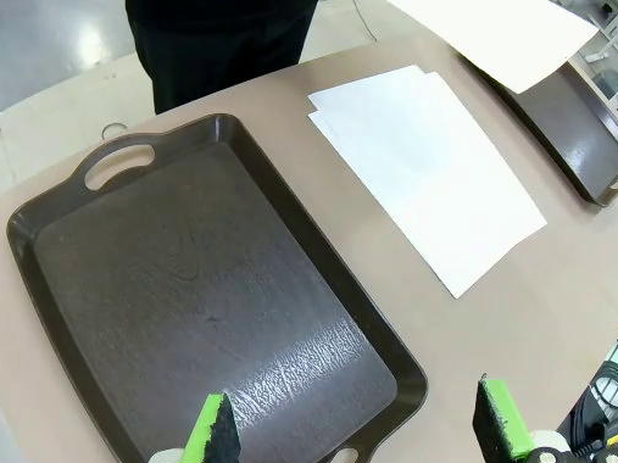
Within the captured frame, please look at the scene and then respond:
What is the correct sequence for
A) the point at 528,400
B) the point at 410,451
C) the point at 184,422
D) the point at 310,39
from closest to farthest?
the point at 184,422
the point at 410,451
the point at 528,400
the point at 310,39

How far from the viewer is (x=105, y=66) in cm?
163.1

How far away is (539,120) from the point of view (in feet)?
2.24

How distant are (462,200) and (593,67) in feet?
10.49

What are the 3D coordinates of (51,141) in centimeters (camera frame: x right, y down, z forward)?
(-95.8, -34.4, 143.0)

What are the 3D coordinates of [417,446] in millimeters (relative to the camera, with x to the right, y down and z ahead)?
(111, 221, 407)

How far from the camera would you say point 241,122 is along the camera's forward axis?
20.79 inches

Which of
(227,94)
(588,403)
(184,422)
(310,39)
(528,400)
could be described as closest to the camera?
(184,422)

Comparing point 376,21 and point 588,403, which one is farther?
point 376,21

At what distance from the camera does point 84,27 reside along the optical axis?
170.8 centimetres

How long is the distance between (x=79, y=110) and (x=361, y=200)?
1.45 metres

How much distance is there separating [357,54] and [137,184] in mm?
387

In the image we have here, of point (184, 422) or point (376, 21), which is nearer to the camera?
point (184, 422)

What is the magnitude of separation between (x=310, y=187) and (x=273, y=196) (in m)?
0.05

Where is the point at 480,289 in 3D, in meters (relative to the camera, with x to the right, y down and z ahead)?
(0.210, 0.069, 0.507)

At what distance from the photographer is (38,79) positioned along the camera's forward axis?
1.53 metres

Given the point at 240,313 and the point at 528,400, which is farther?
the point at 528,400

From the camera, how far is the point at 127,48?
1698 mm

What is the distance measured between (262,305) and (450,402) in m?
0.23

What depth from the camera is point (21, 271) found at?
1.184 ft

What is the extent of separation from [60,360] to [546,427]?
0.54 metres

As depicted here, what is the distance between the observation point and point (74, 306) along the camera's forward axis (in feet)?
1.26

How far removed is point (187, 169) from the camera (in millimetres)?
477
